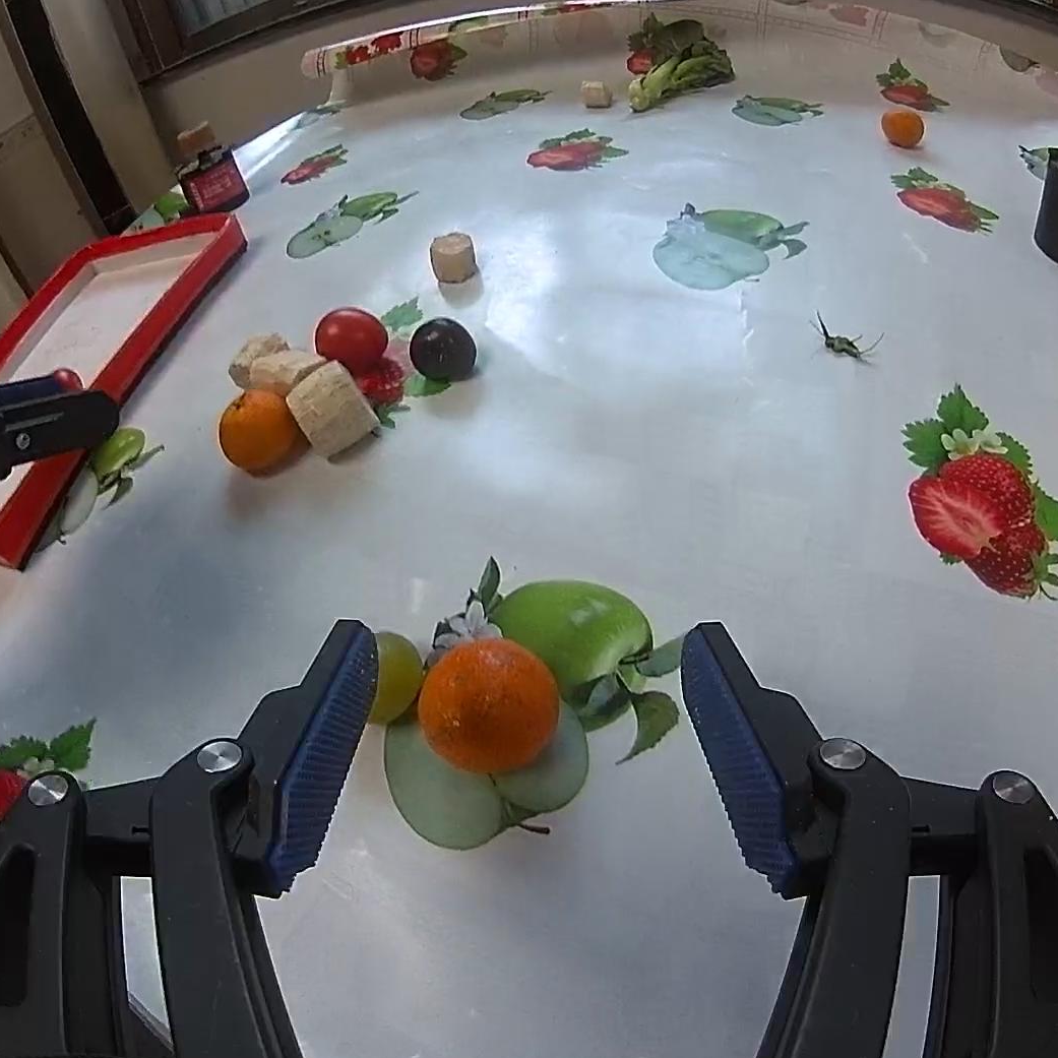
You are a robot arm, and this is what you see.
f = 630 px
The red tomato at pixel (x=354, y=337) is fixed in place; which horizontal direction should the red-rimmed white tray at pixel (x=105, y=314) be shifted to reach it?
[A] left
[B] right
B
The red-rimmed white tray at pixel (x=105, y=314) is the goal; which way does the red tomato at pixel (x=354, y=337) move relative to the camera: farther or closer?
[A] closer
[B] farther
B
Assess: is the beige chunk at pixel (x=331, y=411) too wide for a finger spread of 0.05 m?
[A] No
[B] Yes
A
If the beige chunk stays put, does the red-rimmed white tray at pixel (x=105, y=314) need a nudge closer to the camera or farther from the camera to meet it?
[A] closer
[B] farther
A
